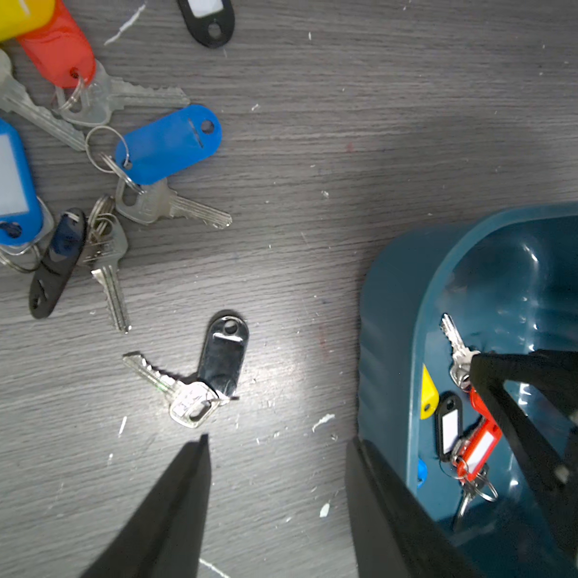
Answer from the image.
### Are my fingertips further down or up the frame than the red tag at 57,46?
Down.

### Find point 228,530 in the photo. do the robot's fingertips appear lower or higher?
Higher.

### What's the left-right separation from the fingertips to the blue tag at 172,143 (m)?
0.044 m to the left.

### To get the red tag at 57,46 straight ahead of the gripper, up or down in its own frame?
Up.

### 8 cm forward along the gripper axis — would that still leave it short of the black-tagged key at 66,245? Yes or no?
No.

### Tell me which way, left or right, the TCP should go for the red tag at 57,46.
Left.

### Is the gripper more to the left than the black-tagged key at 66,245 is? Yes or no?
No.

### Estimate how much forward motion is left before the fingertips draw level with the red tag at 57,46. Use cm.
~9.0 cm.

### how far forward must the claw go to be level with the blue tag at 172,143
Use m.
~0.093 m.

